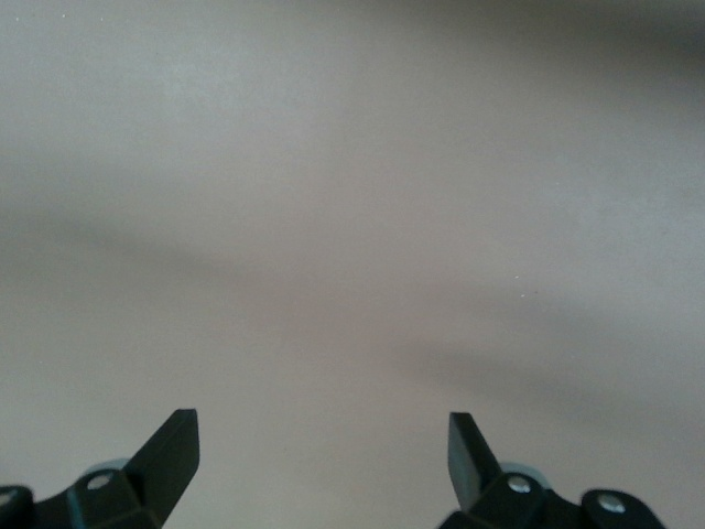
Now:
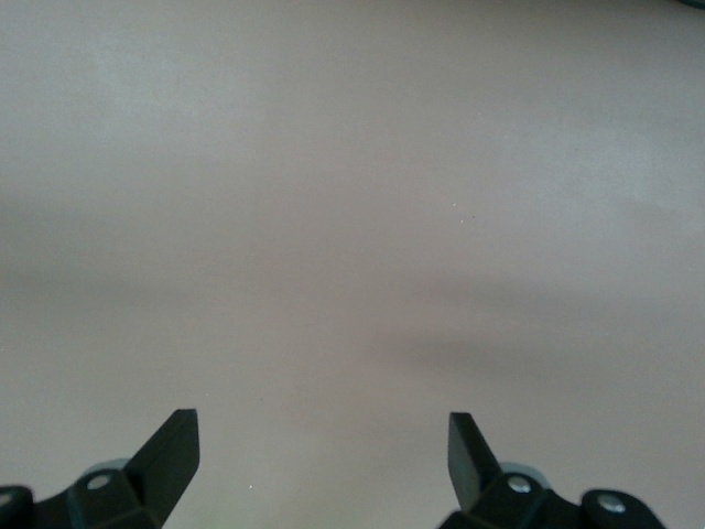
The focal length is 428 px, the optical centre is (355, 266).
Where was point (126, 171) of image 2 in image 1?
[179, 204]
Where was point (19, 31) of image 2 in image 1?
[97, 59]
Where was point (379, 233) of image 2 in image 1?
[431, 297]
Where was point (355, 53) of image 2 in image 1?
[429, 107]
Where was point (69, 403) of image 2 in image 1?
[96, 425]
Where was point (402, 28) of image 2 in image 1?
[484, 85]
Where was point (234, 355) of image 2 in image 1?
[263, 402]
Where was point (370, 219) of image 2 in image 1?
[424, 283]
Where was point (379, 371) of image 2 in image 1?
[412, 441]
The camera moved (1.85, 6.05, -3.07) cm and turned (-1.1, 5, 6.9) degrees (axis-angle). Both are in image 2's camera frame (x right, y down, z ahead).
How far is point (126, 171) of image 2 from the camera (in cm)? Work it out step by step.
In image 1: (179, 204)
Lens distortion: small
Corrected for the turn = (179, 204) rotated by (1.1, -5, -6.9) degrees = (126, 218)
Disparity in y = 218 − 171 = 47 px
Pixels from centre = 218 − 266 = -48 px
Depth = (focal length × move down − pixels from centre × move ahead) / disparity = (428 × 6.05 − (-48) × (-3.07)) / 47 = (2589.4 − 147.36) / 47 = 2442.04 / 47 = 52.0 cm
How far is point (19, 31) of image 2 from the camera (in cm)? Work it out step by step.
In image 1: (97, 59)
Lens distortion: small
Corrected for the turn = (97, 59) rotated by (1.1, -5, -6.9) degrees = (15, 73)
Disparity in y = 73 − 31 = 42 px
Pixels from centre = 73 − 266 = -193 px
Depth = (focal length × move down − pixels from centre × move ahead) / disparity = (428 × 6.05 − (-193) × (-3.07)) / 42 = (2589.4 − 592.51) / 42 = 1996.89 / 42 = 47.5 cm
